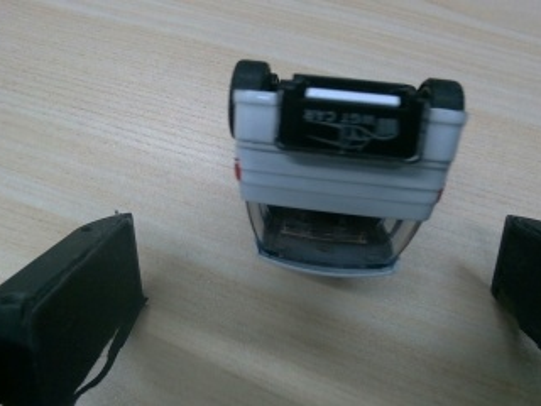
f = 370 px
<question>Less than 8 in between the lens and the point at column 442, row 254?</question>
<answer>yes</answer>
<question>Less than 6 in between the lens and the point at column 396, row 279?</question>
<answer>yes</answer>
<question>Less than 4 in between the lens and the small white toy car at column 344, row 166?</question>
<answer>yes</answer>
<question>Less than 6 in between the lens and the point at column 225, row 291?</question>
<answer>yes</answer>
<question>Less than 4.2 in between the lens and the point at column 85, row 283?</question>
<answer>yes</answer>
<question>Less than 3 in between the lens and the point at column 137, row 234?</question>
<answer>no</answer>
